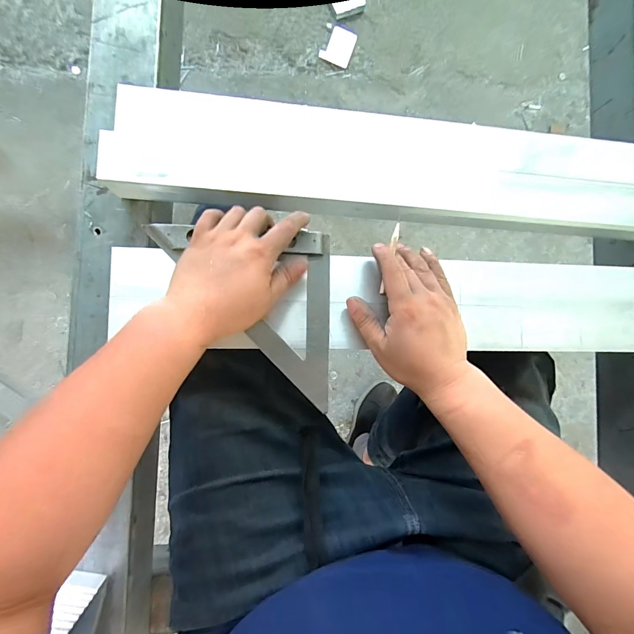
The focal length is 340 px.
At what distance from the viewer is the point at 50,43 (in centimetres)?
82.2

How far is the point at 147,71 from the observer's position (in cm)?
40.3

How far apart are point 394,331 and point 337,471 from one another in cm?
18.8

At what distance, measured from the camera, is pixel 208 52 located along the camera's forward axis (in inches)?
33.69

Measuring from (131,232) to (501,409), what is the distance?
42.3 cm

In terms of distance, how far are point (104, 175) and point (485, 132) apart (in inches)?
16.60

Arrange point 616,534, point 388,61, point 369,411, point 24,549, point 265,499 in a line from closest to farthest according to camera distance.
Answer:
point 24,549 → point 616,534 → point 265,499 → point 369,411 → point 388,61

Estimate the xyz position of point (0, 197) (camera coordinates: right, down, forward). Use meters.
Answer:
(-0.752, -0.284, 0.808)

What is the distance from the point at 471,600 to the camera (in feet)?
0.891

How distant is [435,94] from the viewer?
887 mm

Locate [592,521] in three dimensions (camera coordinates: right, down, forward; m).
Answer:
(0.199, 0.148, 0.246)

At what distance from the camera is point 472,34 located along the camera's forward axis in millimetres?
914

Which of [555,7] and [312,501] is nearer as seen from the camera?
[312,501]

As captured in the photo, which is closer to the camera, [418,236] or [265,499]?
[265,499]

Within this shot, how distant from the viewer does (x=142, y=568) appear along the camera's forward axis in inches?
16.18

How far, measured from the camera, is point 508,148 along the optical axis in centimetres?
40.5

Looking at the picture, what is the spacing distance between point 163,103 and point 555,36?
3.853ft

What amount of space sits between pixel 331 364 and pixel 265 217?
0.562 metres

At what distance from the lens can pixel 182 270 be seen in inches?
12.05

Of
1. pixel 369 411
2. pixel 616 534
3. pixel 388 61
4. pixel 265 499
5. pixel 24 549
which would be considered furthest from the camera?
pixel 388 61

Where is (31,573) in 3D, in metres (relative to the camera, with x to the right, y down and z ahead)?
(-0.165, 0.148, 0.197)

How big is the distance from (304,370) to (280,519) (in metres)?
0.148

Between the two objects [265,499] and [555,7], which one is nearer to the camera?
[265,499]
